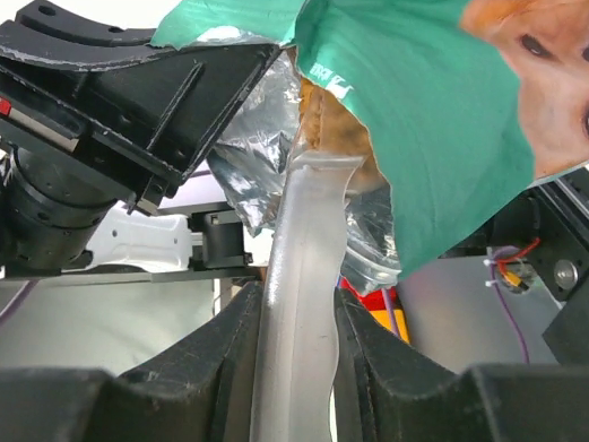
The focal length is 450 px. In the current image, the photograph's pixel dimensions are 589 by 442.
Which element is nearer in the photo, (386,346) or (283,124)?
(386,346)

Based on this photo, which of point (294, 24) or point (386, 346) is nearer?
point (386, 346)

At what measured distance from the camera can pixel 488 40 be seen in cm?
16.5

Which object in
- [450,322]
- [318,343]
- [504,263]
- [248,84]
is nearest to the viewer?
[318,343]

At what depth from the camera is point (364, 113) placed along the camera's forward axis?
5.91 inches

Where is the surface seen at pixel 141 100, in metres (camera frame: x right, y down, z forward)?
(-0.072, -0.057, 0.214)

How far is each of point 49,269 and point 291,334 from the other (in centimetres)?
23.1

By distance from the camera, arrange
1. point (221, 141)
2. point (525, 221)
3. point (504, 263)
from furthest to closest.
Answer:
1. point (504, 263)
2. point (525, 221)
3. point (221, 141)

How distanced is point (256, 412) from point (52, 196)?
0.189 meters

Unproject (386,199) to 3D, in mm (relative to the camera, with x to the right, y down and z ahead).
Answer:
(33, -8, 159)

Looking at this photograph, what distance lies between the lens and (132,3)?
0.563 m

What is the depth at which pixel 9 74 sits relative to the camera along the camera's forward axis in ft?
0.638

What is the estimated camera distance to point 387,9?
0.162m

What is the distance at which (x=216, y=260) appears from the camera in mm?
522

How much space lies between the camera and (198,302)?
3.301 m

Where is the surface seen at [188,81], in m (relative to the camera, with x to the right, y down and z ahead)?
(-0.048, -0.063, 0.206)

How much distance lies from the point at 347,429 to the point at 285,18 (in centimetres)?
14.7

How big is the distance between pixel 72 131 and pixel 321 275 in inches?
5.46

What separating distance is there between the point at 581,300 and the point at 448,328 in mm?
288

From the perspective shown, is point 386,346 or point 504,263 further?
point 504,263

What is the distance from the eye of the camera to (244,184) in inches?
8.98

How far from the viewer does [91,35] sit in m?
0.212

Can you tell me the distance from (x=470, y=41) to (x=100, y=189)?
177mm
